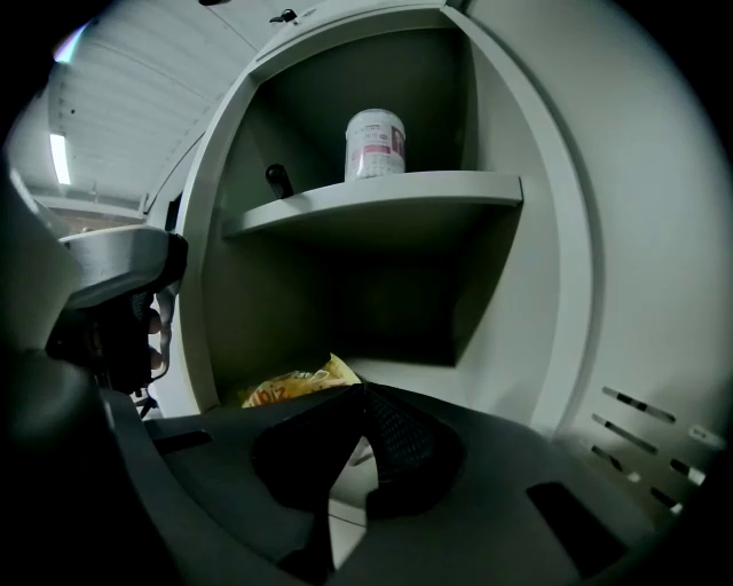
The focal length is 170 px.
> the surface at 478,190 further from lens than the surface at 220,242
No
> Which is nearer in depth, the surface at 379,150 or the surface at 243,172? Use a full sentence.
Between the surface at 379,150 and the surface at 243,172, the one that comes first in depth is the surface at 379,150.
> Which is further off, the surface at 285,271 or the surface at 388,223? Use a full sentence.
Looking at the surface at 285,271 and the surface at 388,223, the one further back is the surface at 285,271.
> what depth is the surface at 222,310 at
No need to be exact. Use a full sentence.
The z-distance from the camera to the surface at 222,310 is 17cm.
